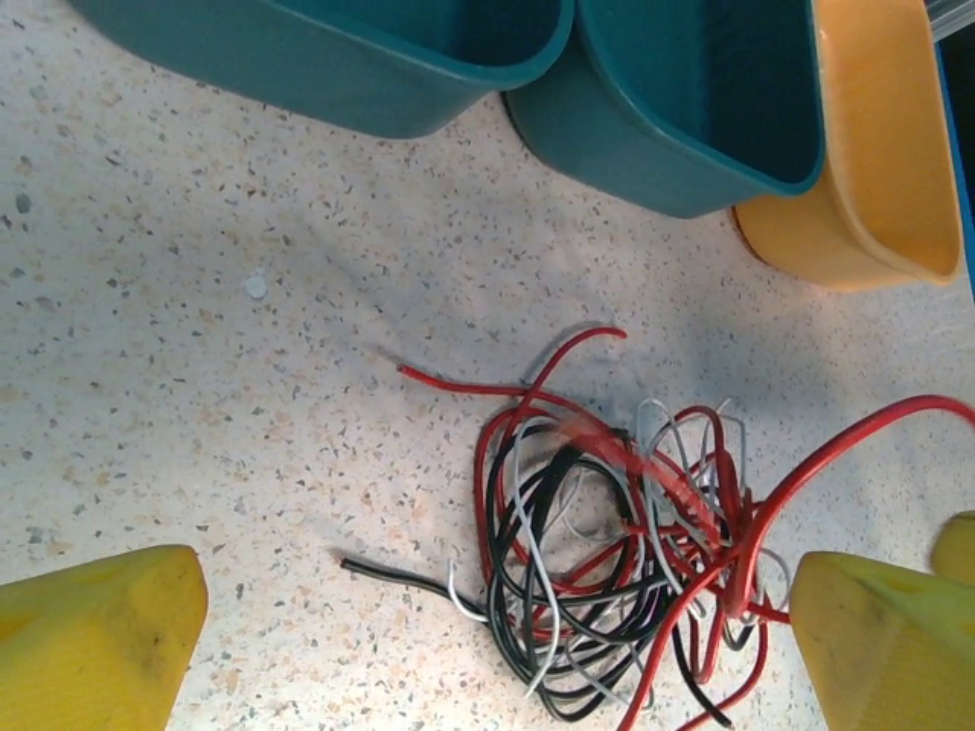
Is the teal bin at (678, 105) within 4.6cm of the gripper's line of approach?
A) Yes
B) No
B)
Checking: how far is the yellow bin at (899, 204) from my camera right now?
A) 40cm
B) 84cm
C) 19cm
A)
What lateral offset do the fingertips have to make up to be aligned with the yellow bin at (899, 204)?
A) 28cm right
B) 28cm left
A)
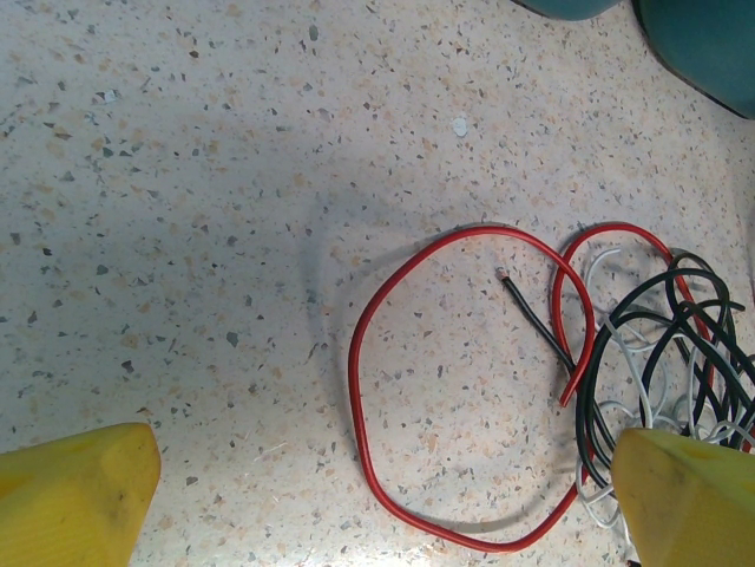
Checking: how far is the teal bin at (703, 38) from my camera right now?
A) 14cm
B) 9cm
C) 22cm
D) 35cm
C)
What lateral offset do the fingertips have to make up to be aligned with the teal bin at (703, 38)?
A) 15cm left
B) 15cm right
B)
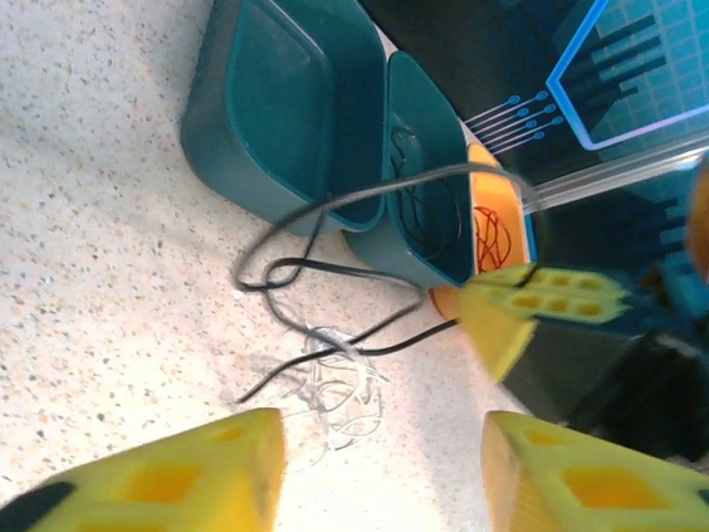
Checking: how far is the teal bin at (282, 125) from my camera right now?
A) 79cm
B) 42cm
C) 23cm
B)
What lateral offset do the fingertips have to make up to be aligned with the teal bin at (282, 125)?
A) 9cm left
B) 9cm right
A)
